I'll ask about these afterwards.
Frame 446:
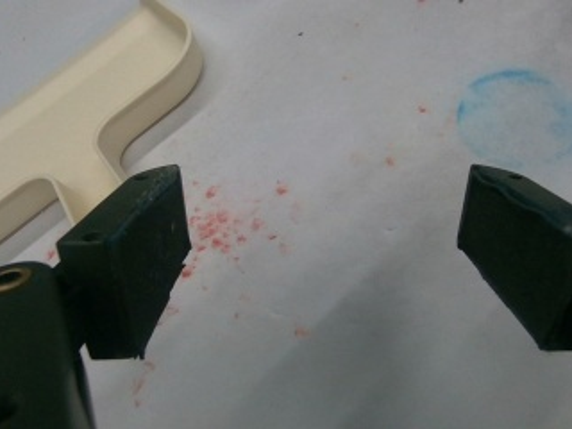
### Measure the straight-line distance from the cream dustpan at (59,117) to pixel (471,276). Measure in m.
0.230 metres.

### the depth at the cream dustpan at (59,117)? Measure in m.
0.228 metres.

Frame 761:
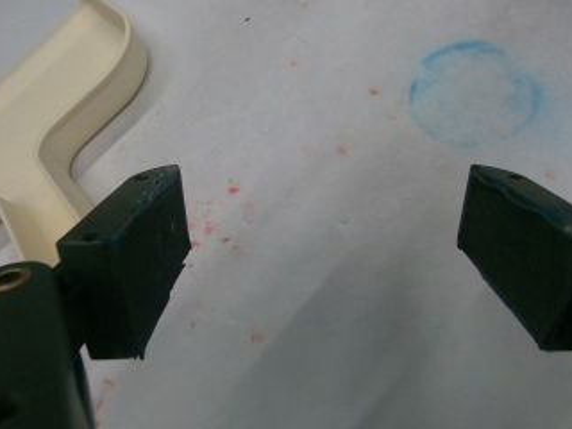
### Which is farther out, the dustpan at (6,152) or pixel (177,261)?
The dustpan at (6,152).

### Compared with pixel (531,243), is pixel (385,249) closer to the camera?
Nope.

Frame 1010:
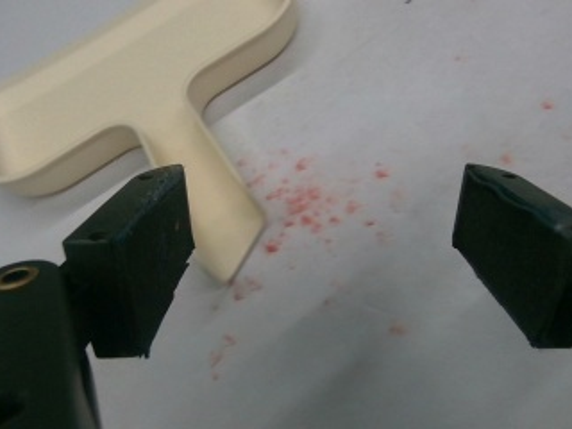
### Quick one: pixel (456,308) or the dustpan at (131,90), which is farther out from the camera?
The dustpan at (131,90).

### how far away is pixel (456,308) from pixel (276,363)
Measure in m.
0.062 metres.

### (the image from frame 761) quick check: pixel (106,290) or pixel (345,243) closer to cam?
Pixel (106,290).

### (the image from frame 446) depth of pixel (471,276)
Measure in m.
0.127 metres.

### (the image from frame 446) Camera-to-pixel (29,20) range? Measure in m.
0.297 metres.

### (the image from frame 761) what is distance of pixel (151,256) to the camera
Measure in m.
0.088 metres.

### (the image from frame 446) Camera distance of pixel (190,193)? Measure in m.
0.176 metres.

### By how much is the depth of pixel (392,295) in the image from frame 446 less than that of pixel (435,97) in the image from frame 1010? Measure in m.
0.027 metres.

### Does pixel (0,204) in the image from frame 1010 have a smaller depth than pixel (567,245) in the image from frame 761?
Nope.

